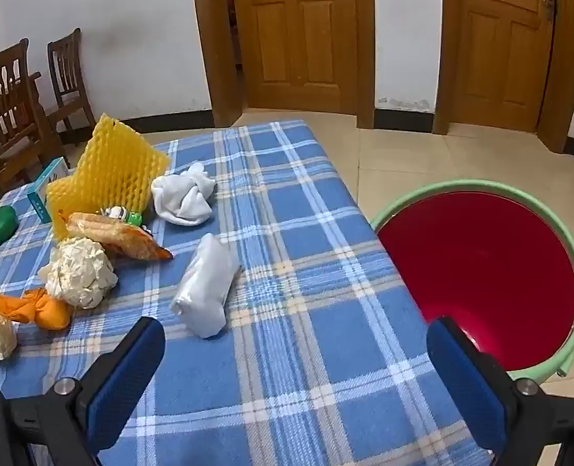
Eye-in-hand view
1. Which is nearer in depth, the spot at pixel x=439, y=259 or the spot at pixel x=295, y=122?
A: the spot at pixel x=439, y=259
B: the spot at pixel x=295, y=122
A: the spot at pixel x=439, y=259
2. Between the spot at pixel x=374, y=290 and the spot at pixel x=439, y=259, what's the distance?
A: 49.0 cm
B: 5.4 cm
C: 23.5 cm
D: 11.3 cm
C: 23.5 cm
3. Can you estimate how far the spot at pixel x=128, y=235 is from the spot at pixel x=180, y=198?
A: 12.9 cm
B: 24.8 cm
C: 47.8 cm
D: 6.7 cm
D: 6.7 cm
4. Say whether the spot at pixel x=128, y=235 sits closer to the lens than the spot at pixel x=180, y=198 does.
A: Yes
B: No
A: Yes
5. The spot at pixel x=387, y=45 — depth?
A: 33.8 cm
B: 68.8 cm
C: 140.1 cm
C: 140.1 cm
